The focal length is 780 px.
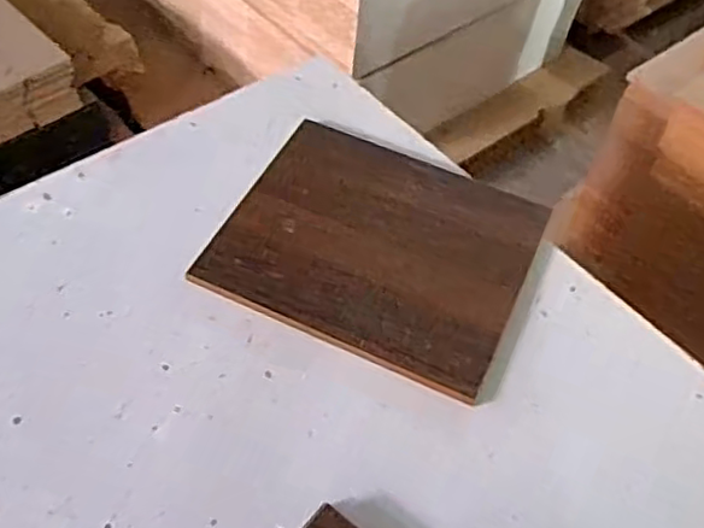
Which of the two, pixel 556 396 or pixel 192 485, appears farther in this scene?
pixel 556 396

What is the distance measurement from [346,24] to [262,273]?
97.8 cm

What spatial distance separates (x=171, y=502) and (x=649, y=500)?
17.65 inches

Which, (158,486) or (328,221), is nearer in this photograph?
(158,486)

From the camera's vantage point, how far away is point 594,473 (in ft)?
2.509

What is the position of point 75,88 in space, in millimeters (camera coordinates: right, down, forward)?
(-705, -447, 1967)

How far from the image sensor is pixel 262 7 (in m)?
2.069

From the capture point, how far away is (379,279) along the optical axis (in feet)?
3.148

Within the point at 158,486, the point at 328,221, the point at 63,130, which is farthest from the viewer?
the point at 63,130

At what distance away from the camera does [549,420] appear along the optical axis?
81.5cm

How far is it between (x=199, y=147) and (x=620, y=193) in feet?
2.984

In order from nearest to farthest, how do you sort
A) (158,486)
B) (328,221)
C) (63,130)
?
(158,486)
(328,221)
(63,130)

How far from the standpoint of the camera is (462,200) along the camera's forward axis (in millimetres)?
1056

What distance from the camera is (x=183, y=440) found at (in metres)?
0.781

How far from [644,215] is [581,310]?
711mm

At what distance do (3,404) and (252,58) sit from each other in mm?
1713

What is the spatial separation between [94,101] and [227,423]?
1431 millimetres

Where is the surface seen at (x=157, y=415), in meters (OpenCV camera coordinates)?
(-0.201, 0.156, 0.800)

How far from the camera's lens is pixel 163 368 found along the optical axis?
850 millimetres

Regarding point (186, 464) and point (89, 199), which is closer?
point (186, 464)

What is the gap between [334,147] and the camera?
1084 mm

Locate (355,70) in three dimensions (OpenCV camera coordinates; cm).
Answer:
(0.7, -46.2, 187.2)

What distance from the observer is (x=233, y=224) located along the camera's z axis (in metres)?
0.966
